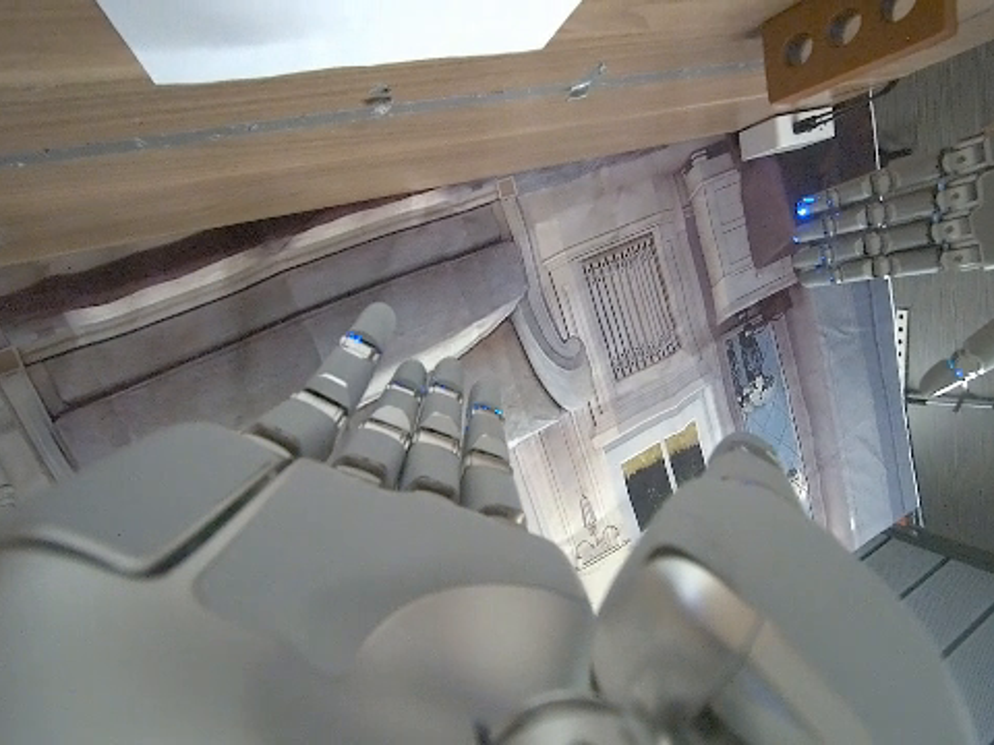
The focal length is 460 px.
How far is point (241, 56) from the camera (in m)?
0.217
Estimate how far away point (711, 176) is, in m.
0.777
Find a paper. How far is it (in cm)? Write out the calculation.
Pixel: (342, 32)
Endpoints: (125, 42), (547, 42)
Size in the image = 547 − 125 = 422 px
Physical size ≈ 21.5 cm
Depth = focal length × physical size / size in the image = 460 × 21.5 / 422 = 23.4 cm
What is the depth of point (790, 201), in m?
0.852
